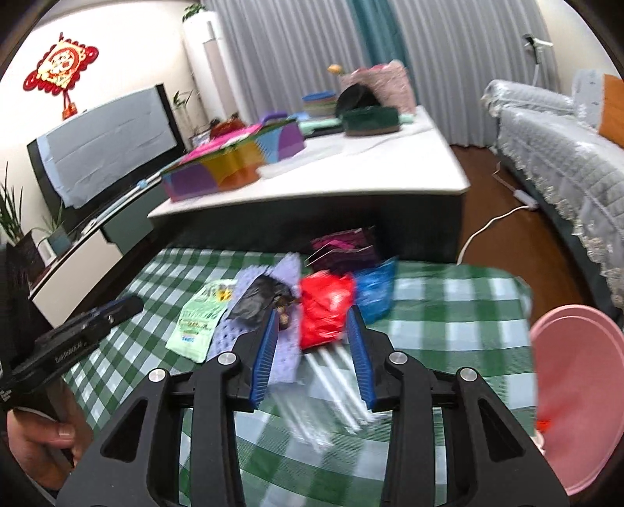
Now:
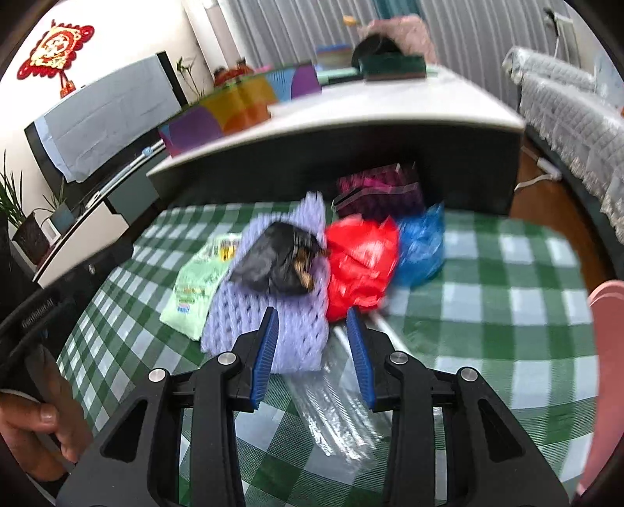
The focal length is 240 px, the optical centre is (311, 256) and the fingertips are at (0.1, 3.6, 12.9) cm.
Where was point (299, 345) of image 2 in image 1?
[279, 365]
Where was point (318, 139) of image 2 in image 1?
[298, 202]
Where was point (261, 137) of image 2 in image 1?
[251, 200]
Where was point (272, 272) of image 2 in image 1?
[260, 312]
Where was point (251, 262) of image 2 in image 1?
[244, 305]
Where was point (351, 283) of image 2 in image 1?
[317, 322]
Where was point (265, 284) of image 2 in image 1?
[255, 322]
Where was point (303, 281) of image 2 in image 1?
[282, 320]
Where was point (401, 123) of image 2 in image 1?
[362, 194]
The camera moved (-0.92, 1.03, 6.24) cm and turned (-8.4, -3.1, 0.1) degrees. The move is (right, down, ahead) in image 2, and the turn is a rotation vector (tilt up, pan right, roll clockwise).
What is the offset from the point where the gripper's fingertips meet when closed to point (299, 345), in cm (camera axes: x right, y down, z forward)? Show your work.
Match in image 1: (279, 365)
Lens distortion: too large to triangulate
Depth ~ 13.2 cm
Right of the camera ~ -0.7 cm
Down from the camera ~ 5.2 cm
From the fingertips = (right, down, depth) - fingertips = (-0.7, 5.2, 13.2) - (0.1, 3.6, 12.9) = (-0.8, 1.6, 0.3) cm
Between the fingers? maybe
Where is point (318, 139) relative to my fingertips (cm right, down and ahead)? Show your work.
Match in image 1: (298, 202)
Lens distortion: too large to triangulate
Depth ~ 21.1 cm
Right of the camera ~ 0.7 cm
Down from the camera ~ -11.2 cm
From the fingertips = (right, down, depth) - fingertips = (0.7, -11.2, 21.1) - (0.1, 3.6, 12.9) = (0.6, -14.8, 8.2) cm
Between the fingers? no
